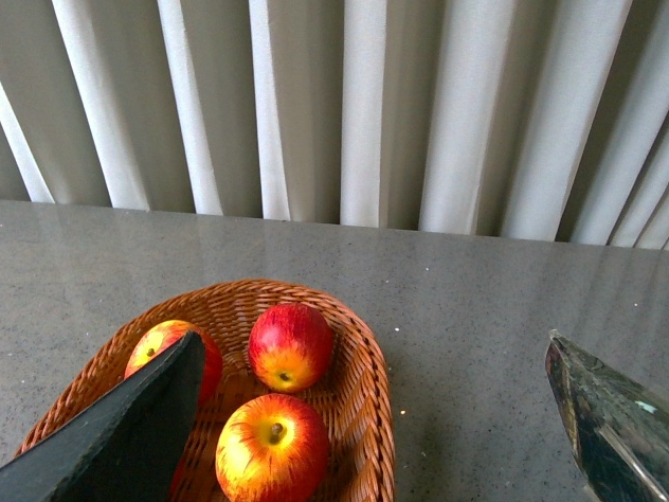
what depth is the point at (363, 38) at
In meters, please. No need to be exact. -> 0.53 meters
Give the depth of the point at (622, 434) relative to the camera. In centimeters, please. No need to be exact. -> 7 centimeters
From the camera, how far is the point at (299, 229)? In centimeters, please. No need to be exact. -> 68 centimeters
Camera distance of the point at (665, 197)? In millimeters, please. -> 595 millimeters
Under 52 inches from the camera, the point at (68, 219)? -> yes
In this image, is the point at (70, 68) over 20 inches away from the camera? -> yes
